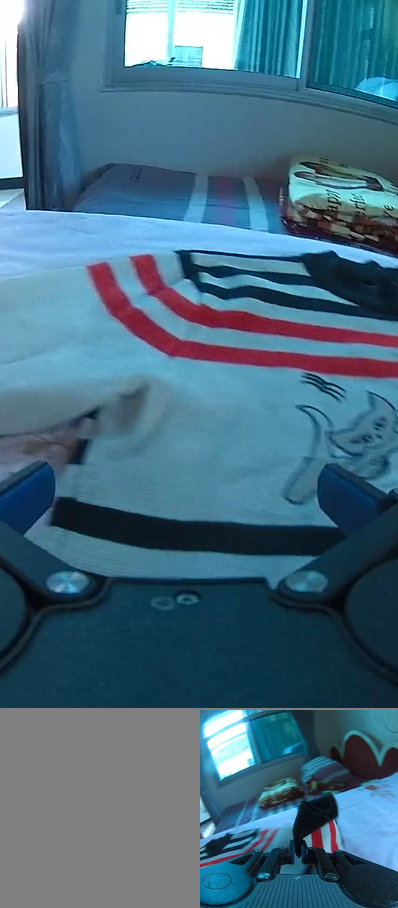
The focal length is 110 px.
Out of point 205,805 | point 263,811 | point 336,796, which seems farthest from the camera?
point 205,805

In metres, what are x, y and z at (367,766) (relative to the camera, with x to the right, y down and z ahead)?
(0.739, -0.478, 1.010)

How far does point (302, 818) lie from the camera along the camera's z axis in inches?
4.22

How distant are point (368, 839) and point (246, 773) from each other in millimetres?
1767

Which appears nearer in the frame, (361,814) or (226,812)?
(361,814)

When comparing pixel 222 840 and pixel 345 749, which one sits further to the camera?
pixel 345 749

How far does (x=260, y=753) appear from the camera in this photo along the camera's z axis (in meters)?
1.539

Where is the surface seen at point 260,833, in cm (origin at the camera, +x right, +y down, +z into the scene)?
(-11.6, 7.4, 32.3)

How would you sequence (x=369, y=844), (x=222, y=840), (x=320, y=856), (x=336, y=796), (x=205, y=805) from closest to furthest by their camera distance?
1. (x=320, y=856)
2. (x=369, y=844)
3. (x=222, y=840)
4. (x=336, y=796)
5. (x=205, y=805)

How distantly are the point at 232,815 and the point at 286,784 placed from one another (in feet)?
2.672

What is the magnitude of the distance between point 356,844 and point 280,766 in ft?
5.349

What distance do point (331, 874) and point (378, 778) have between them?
47.85 inches

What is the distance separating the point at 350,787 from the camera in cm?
103.5

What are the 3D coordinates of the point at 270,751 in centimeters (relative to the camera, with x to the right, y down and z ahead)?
(-46.1, -94.2, 163.1)

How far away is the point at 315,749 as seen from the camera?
1.576 meters

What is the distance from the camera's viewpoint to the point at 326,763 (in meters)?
1.175

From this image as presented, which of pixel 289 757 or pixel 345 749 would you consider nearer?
pixel 345 749

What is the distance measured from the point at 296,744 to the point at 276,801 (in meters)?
1.179

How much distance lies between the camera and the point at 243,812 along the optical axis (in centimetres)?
126.6

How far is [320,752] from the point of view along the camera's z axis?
1611 mm

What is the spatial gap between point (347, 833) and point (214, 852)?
424mm

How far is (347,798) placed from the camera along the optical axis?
394 millimetres

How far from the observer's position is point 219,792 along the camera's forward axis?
1.488 m
